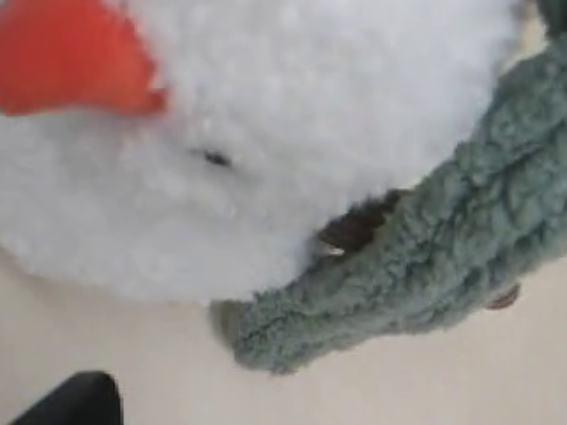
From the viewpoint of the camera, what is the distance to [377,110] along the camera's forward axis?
0.138m

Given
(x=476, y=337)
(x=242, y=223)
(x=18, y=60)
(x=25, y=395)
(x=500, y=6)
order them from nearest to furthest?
(x=18, y=60) → (x=500, y=6) → (x=242, y=223) → (x=25, y=395) → (x=476, y=337)

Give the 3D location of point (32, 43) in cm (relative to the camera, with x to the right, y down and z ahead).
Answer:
(-3.4, -2.3, 12.0)

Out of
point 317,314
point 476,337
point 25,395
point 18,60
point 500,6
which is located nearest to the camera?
point 18,60

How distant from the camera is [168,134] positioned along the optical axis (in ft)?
0.467

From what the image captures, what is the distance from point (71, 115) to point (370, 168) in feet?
0.173

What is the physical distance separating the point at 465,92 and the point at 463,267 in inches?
1.67

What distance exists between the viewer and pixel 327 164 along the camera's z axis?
0.470 ft

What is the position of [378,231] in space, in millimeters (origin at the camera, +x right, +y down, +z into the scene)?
(21, 4, 191)

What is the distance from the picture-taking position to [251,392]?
1.023 feet

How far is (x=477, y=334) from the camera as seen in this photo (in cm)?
33.9

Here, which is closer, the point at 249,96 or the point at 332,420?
the point at 249,96

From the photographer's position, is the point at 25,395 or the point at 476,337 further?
the point at 476,337

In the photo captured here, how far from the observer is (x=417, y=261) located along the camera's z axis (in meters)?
0.182

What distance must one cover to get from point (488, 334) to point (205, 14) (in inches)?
9.77

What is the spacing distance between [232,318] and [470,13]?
18.3 cm

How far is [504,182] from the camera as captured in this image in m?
0.158

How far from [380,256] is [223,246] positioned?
0.038 meters

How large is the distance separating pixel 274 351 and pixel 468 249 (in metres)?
0.112

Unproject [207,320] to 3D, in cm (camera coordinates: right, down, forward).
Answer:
(-2.7, 3.8, 30.6)

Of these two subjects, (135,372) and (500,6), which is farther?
(135,372)

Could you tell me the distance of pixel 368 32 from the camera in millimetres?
128

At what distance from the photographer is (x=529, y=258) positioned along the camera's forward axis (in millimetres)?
170
